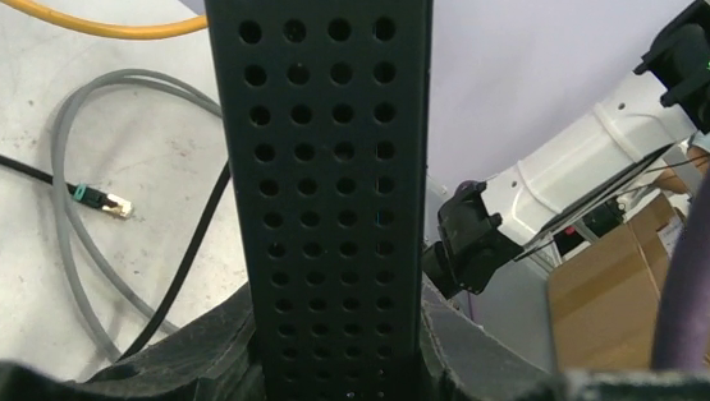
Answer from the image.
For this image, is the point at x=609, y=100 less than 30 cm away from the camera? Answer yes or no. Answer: no
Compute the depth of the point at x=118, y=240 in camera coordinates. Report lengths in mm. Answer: 417 mm
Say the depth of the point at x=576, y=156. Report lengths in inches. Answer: 20.1 in
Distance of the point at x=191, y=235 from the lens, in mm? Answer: 470 mm
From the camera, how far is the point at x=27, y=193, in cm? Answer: 38.8 cm
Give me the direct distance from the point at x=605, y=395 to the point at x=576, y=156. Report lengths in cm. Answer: 51.8 cm
